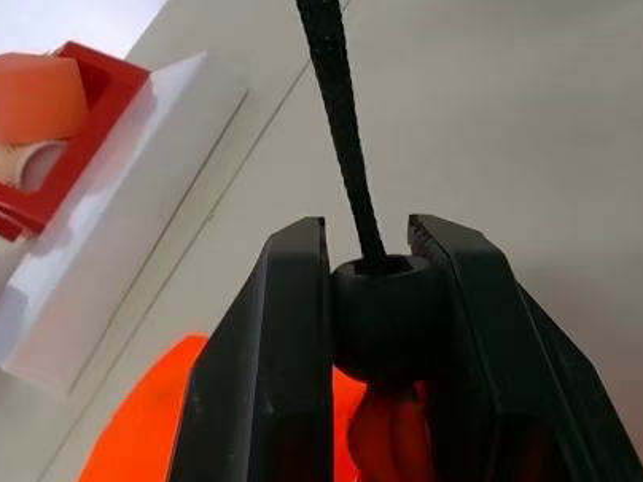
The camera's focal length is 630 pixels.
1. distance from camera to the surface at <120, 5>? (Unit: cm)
About 95.3 cm.
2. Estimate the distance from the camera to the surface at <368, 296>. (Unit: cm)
About 7.9 cm.
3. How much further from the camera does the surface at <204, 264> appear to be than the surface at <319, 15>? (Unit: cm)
About 20.2 cm.
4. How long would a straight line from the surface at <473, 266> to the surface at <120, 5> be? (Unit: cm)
About 100.6 cm.
